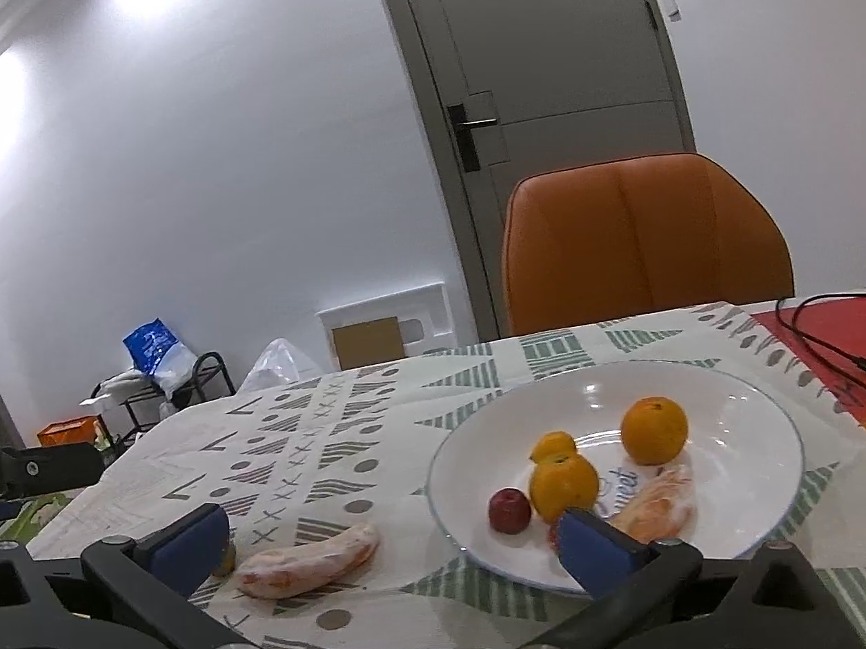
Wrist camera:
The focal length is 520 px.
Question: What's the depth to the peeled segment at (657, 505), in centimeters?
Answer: 21.9 cm.

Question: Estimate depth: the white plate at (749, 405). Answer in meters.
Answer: 0.251 m.

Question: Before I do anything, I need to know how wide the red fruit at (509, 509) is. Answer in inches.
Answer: 0.9 in.

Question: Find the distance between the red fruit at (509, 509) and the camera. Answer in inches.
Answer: 10.2 in.

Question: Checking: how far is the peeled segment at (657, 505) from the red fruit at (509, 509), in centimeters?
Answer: 7.8 cm.

